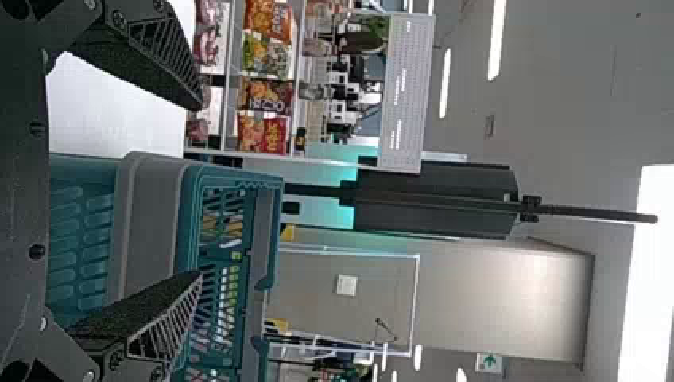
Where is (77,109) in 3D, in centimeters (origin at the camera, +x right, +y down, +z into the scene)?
(-31.9, -9.9, 41.8)

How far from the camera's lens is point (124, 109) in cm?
50.4

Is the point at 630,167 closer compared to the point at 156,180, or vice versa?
the point at 156,180

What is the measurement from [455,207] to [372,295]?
1013 millimetres

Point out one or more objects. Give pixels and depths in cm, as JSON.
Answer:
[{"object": "white metal rack", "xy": [409, 88], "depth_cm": 149.3}]

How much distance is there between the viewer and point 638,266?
1728 mm

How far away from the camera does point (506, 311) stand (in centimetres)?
216.5

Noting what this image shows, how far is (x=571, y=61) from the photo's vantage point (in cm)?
274.5

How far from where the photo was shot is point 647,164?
1935 mm

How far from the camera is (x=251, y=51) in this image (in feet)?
4.760

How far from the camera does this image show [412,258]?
2053 mm

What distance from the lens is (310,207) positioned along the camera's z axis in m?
2.269

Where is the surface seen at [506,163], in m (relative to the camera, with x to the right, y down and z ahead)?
(1.710, -0.268, 3.468)

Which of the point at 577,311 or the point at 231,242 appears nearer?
the point at 231,242

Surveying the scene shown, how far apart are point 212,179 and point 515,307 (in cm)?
237.1

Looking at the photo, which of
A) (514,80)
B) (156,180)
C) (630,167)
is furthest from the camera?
(514,80)

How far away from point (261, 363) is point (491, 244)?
206.7 cm

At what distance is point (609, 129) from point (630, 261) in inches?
34.89
